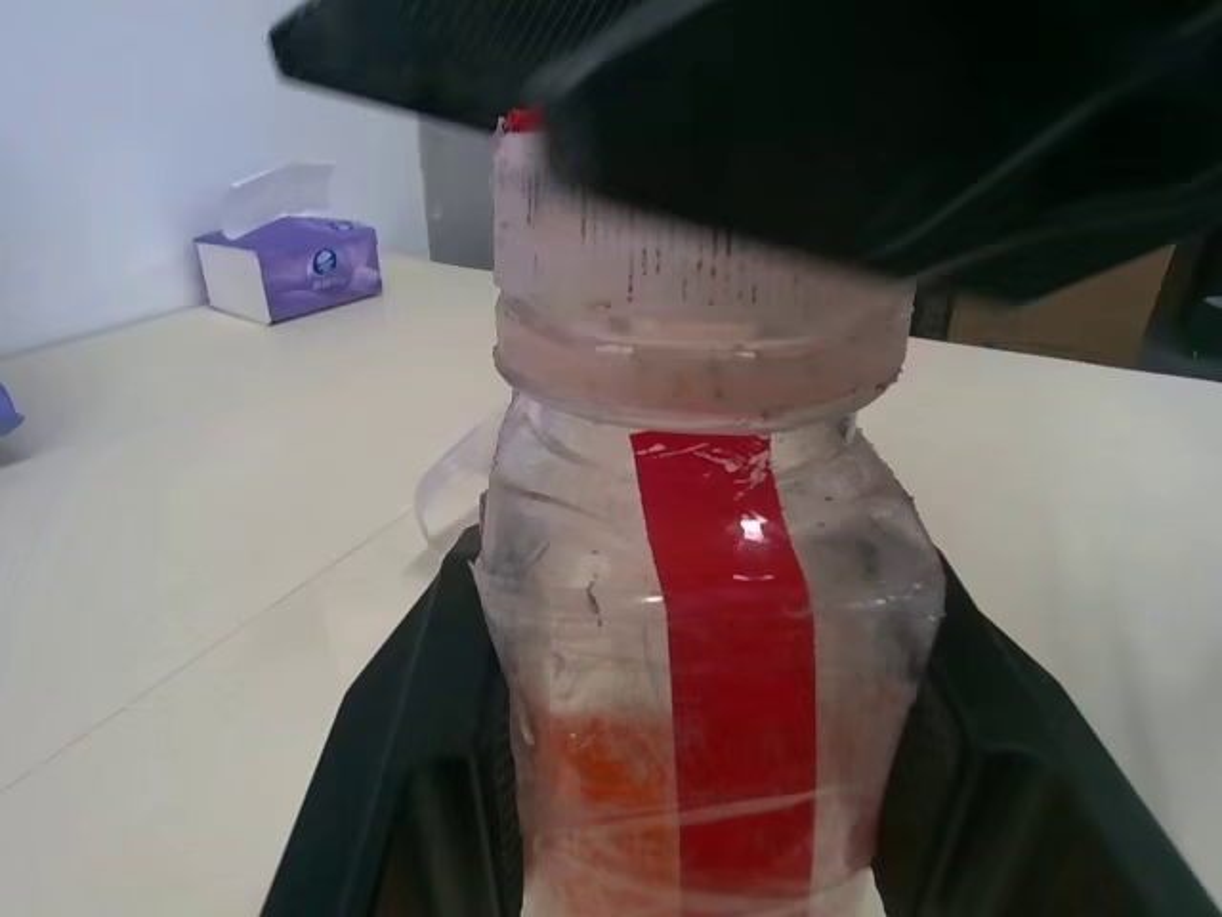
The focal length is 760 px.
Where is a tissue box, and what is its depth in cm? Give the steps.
Pixel: (298, 266)
Opposite edges: (206, 287), (377, 246)
Size in the image = √((377 − 206)² + (287 − 246)²) = 176 px
Real size ≈ 14.4 cm
Distance = focal length × real size ÷ size in the image = 760 × 14.4 ÷ 176 = 62.2 cm
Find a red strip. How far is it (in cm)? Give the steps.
Pixel: (739, 621)
Opposite edges: (673, 674), (813, 658)
Size in the image = √((813 − 673)² + (674 − 658)²) = 141 px
Real size ≈ 1.1 cm
Distance = focal length × real size ÷ size in the image = 760 × 1.1 ÷ 141 = 5.9 cm
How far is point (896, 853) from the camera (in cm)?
6.6
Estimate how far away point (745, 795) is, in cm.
6.2
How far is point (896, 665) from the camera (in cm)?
6.1
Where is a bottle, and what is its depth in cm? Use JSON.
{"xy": [736, 495], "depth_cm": 5.9}
